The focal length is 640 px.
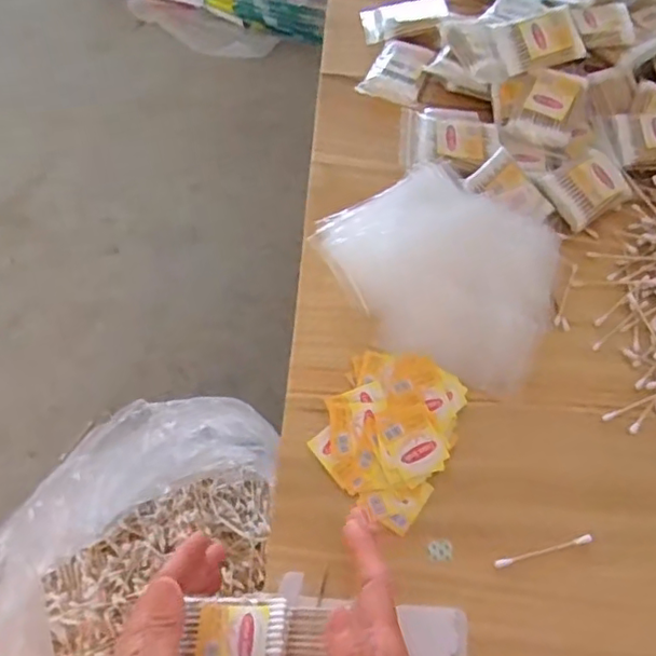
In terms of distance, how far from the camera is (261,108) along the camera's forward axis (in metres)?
1.263

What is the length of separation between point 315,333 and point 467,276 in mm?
126

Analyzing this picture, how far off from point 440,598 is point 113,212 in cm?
93.4

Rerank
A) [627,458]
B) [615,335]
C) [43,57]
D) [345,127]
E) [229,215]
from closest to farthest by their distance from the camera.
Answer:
[627,458]
[615,335]
[345,127]
[229,215]
[43,57]

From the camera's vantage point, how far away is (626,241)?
21.87 inches

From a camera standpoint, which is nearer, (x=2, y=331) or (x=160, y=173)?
(x=2, y=331)

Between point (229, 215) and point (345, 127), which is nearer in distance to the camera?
point (345, 127)

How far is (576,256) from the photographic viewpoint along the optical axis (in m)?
0.555

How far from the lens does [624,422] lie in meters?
0.478

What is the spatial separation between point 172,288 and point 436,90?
0.606 m

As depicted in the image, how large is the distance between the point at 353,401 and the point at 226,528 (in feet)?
1.223

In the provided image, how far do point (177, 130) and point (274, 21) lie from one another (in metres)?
0.370

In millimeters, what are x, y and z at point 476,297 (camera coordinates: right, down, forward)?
(114, -24, 492)

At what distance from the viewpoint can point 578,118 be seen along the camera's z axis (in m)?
0.610

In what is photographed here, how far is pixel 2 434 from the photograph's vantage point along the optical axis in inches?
37.48

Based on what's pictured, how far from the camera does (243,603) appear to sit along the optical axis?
1.278 ft

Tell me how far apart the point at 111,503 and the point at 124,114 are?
785mm

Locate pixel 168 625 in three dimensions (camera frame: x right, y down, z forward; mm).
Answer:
(-88, 164, 354)

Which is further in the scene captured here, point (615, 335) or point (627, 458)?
point (615, 335)

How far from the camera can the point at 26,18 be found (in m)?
1.515

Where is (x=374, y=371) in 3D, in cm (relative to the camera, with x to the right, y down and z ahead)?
(3.5, 3.3, 48.3)

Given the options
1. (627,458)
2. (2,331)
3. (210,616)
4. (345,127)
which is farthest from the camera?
(2,331)

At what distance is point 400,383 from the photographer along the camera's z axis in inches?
18.63
